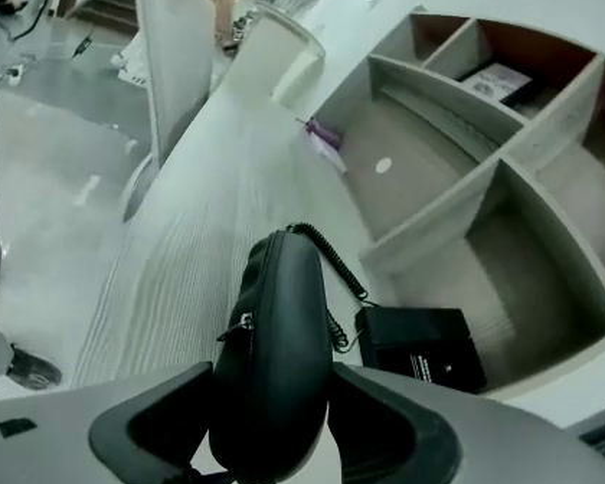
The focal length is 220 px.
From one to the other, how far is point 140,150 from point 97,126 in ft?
0.76

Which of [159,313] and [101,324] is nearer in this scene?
[101,324]

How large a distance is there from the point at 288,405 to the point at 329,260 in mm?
231

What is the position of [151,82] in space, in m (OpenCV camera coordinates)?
(-0.154, -0.178, 0.175)

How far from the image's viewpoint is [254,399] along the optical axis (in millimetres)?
77

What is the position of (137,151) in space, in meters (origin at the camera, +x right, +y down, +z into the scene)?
(-0.740, -0.435, 0.804)

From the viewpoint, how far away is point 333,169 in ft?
2.13

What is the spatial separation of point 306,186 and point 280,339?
359mm

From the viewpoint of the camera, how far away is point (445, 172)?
0.44 m

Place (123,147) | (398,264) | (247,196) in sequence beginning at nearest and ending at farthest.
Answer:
(247,196) → (398,264) → (123,147)

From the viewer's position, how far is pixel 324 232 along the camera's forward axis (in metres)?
0.35

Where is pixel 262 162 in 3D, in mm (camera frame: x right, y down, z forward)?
(-64, -136, 356)

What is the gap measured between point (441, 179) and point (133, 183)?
72.3cm

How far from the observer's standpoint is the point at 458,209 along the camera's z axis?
317 millimetres

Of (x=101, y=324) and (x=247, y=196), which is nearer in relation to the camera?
(x=101, y=324)

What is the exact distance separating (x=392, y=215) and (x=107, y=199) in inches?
46.53

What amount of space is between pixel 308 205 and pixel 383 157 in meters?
0.37

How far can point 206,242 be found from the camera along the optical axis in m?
0.18

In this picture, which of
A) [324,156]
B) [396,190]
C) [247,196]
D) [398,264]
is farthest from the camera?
[324,156]

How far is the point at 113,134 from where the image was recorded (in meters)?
0.70

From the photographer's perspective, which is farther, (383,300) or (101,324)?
(383,300)

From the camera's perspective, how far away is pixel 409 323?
0.26m

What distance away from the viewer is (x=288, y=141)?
53.0 centimetres
